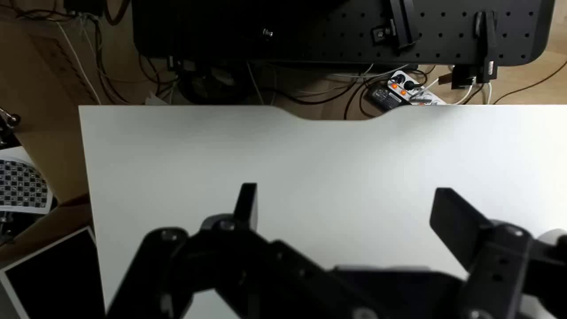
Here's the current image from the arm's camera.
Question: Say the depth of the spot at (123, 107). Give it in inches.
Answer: 29.4 in.

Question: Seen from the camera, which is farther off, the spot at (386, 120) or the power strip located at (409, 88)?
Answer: The power strip located at (409, 88).

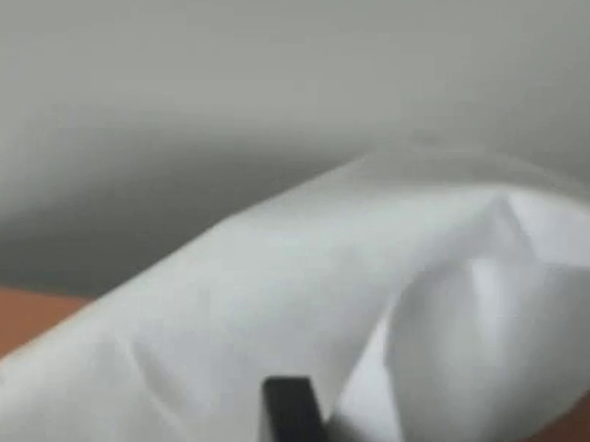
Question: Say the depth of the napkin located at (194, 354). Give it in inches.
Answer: 7.0 in.

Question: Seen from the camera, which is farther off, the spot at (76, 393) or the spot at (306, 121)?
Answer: The spot at (306, 121).

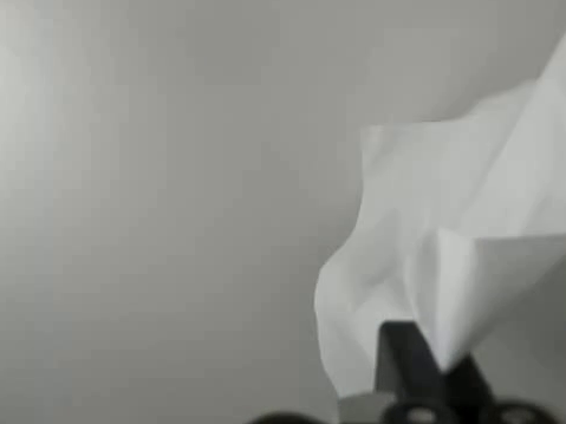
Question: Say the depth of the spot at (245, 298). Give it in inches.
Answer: 15.2 in.

